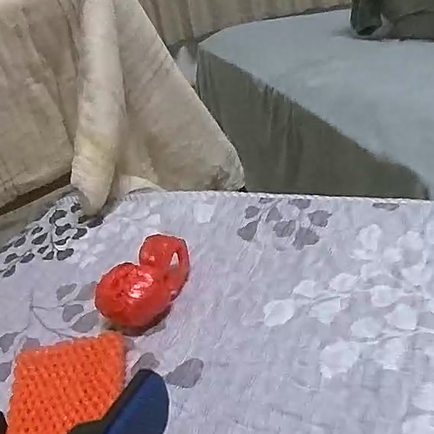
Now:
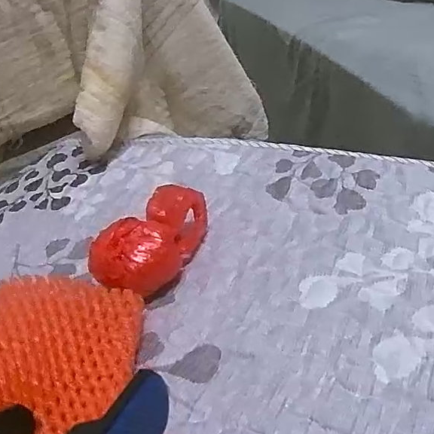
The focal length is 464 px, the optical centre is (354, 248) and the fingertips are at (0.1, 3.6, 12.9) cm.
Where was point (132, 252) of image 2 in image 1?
[130, 290]
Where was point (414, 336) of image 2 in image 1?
[352, 341]
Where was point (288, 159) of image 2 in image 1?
[255, 206]
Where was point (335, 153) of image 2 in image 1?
[294, 197]
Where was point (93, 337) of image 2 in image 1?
[97, 362]
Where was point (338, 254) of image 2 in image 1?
[295, 282]
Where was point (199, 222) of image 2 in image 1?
[182, 264]
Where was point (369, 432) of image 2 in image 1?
[315, 415]
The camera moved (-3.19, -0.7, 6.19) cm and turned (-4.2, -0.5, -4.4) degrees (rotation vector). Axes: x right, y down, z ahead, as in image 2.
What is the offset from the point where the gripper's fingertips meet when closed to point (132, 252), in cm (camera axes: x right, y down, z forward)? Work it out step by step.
Match in image 1: (130, 290)
Lens distortion: too large to triangulate
Estimated depth ≈ 24.2 cm
Right of the camera ≈ -12.6 cm
Down from the camera ≈ 0.2 cm
Offset = (right, down, depth) - fingertips = (-12.6, 0.2, 24.2) - (0.1, 3.6, 12.9) = (-12.7, -3.4, 11.3) cm
Between the fingers? no
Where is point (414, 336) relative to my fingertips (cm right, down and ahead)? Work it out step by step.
Match in image 1: (352, 341)
Lens distortion: small
Without the rotation = (352, 341) rotated by (4.2, 0.5, 4.4) degrees = (350, 306)
Disparity in x = 350 - 414 = -64 px
Pixels from centre = 350 - 354 = -4 px
Depth = (focal length · move right - pixels from centre · move ahead) / disparity = (464 · (-3.19) - (-4) · 6.19) / (-64) = (-1480.16 - (-24.76)) / (-64) = -1455.4 / (-64) = 22.7 cm
Right of the camera = (x - centre x) · depth / focal length = (414 - 354) · 22.7 / 464 = 2.9 cm
Down from the camera = (y - centre y) · depth / focal length = (336 - 248) · 22.7 / 464 = 4.3 cm
Offset = (right, down, depth) - fingertips = (2.9, 4.3, 22.7) - (0.1, 3.6, 12.9) = (2.8, 0.7, 9.8) cm
Between the fingers? no
